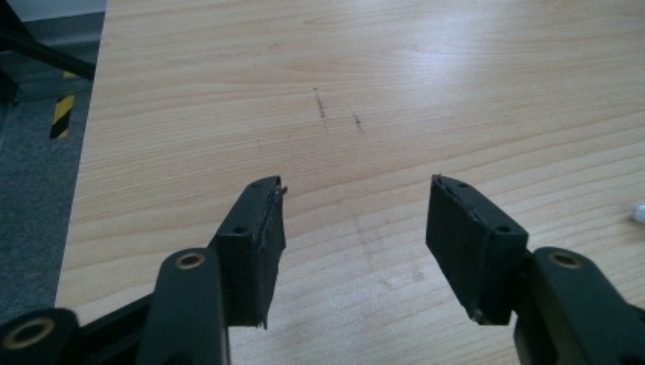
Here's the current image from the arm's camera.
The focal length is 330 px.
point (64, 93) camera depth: 1051 mm.
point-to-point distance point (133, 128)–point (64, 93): 1129 mm.
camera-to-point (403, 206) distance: 179 mm.
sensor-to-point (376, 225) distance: 173 mm.
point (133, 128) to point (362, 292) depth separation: 55 mm.
